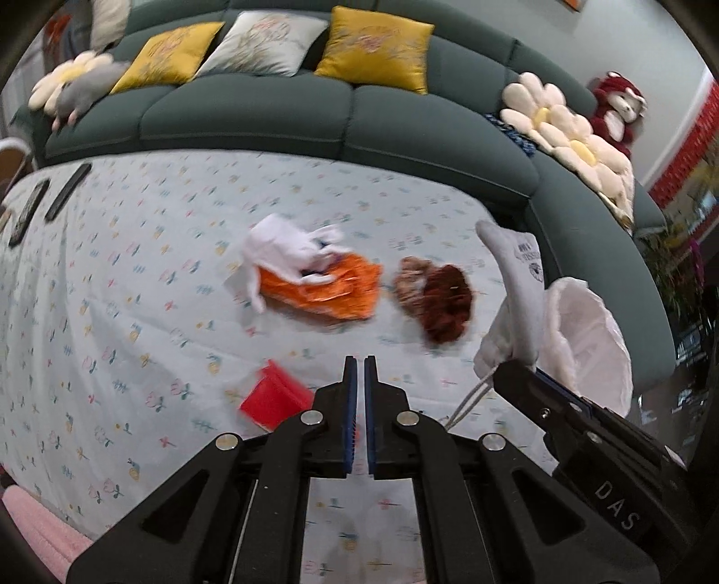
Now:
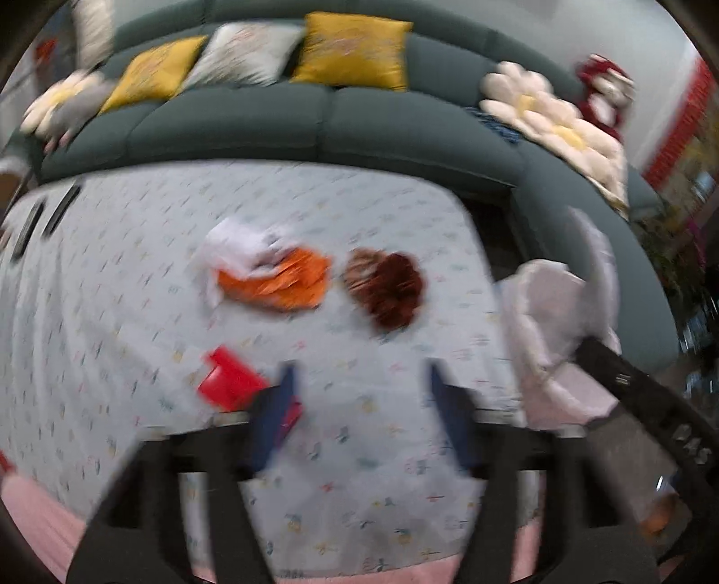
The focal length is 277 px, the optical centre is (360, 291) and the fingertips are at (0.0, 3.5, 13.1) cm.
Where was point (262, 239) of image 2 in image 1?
[311, 242]
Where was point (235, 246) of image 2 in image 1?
[283, 248]
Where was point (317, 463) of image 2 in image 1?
[372, 480]
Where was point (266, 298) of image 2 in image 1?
[317, 306]
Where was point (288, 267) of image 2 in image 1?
[342, 275]
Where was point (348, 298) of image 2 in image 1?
[399, 309]
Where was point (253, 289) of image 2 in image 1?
[303, 295]
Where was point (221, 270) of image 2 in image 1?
[266, 273]
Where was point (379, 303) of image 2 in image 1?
[438, 317]
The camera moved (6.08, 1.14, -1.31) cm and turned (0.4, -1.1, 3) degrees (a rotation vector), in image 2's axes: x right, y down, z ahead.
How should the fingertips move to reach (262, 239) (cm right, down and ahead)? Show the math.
Same point in image 1: (311, 242)
Lens distortion: too large to triangulate
Depth: about 28.6 cm
Right of the camera: about -10.7 cm
Down from the camera: about -5.7 cm
Offset = (right, down, depth) - fingertips = (-10.7, -5.7, 28.6) - (0.0, 3.5, 13.1) = (-10.7, -9.2, 15.5) cm
Would the fingertips close on that exact spot? no
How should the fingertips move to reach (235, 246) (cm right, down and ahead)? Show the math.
Same point in image 1: (283, 248)
Lens distortion: too large to triangulate
Depth: about 26.7 cm
Right of the camera: about -13.2 cm
Down from the camera: about -4.7 cm
Offset = (right, down, depth) - fingertips = (-13.2, -4.7, 26.7) - (0.0, 3.5, 13.1) = (-13.2, -8.2, 13.6) cm
Would the fingertips close on that exact spot? no
